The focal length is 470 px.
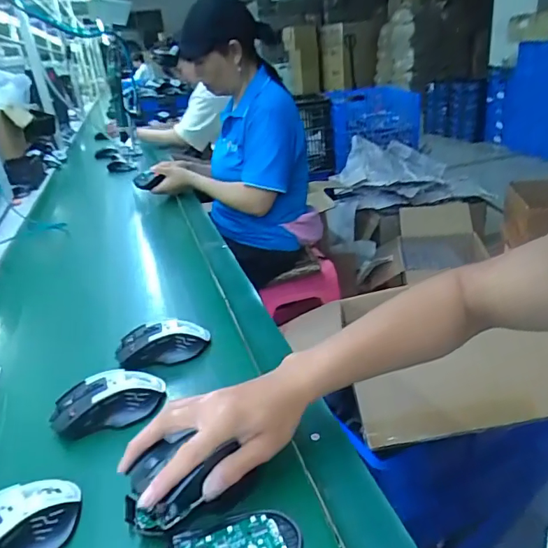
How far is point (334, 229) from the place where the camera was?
2.141m

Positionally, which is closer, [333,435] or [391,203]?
[333,435]

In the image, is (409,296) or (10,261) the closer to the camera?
(409,296)

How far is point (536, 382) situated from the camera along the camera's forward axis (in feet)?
2.342

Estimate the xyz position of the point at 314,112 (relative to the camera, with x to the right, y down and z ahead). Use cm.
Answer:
(21.6, -85.2, 246.8)

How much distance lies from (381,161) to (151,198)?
4.489 ft

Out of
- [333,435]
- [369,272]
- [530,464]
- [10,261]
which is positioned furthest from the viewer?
[369,272]

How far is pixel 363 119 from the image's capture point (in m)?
2.494

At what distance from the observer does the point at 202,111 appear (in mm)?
1903

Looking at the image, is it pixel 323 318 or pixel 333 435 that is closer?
pixel 333 435

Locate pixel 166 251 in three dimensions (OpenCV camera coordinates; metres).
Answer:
(-0.238, -0.050, 1.034)

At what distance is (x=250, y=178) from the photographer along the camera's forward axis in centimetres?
116.9

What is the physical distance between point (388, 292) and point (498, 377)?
389 mm

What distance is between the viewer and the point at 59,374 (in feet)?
4.814

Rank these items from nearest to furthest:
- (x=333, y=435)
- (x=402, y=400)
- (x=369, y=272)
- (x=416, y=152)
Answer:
1. (x=333, y=435)
2. (x=402, y=400)
3. (x=369, y=272)
4. (x=416, y=152)

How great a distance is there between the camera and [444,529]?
0.910 m

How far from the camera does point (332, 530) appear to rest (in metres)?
0.367

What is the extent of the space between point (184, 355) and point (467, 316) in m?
0.333

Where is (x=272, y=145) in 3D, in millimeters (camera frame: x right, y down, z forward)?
(-4, -315, 1140)

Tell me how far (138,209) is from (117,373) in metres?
0.853

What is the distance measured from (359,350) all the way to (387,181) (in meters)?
1.922

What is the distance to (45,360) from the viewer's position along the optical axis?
1.434 metres

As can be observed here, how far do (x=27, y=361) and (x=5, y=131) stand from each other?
843 millimetres
